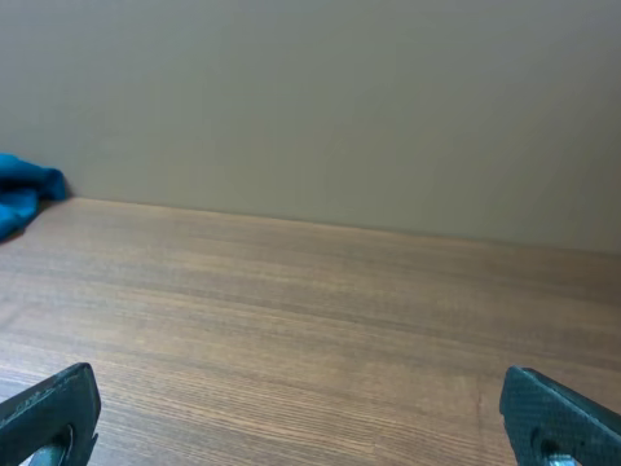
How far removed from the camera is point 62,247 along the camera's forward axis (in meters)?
0.554

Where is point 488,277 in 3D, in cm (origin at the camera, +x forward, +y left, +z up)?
(51.5, -21.8, -5.5)

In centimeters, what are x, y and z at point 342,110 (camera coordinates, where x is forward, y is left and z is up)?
(56.1, -4.2, 16.4)

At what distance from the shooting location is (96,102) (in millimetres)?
629

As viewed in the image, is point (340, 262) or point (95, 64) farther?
point (95, 64)

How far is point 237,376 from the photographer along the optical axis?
35.5 centimetres

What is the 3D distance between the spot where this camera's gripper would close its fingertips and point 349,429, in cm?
24.5

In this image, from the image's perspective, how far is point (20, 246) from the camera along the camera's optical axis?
0.554 metres

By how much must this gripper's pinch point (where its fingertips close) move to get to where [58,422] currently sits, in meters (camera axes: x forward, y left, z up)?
(-0.016, 0.047, -0.001)

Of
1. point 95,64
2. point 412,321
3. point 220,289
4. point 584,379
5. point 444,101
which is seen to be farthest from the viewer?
point 95,64

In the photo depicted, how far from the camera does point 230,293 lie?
469 millimetres

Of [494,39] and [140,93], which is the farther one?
[140,93]

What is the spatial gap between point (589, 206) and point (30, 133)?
2.788 ft

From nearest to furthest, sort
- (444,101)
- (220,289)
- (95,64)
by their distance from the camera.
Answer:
(220,289)
(444,101)
(95,64)

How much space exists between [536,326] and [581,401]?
15.96 inches

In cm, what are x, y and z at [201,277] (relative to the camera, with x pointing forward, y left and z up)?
(49.6, 12.9, -5.3)

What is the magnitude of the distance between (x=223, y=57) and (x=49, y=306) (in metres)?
0.370

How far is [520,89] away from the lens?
1.656 ft

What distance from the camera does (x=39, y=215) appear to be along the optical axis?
64.4 cm

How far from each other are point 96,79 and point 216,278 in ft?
1.200

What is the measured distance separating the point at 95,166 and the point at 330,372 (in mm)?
543

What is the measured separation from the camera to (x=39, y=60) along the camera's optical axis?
0.615 m

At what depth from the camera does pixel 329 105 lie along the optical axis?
1.841 feet

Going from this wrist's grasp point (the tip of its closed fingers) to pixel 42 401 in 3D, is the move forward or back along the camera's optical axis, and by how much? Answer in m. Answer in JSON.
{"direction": "back", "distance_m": 0.021}

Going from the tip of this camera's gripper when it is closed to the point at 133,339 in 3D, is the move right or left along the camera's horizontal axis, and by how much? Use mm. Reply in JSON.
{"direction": "left", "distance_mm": 165}

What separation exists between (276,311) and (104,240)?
293mm
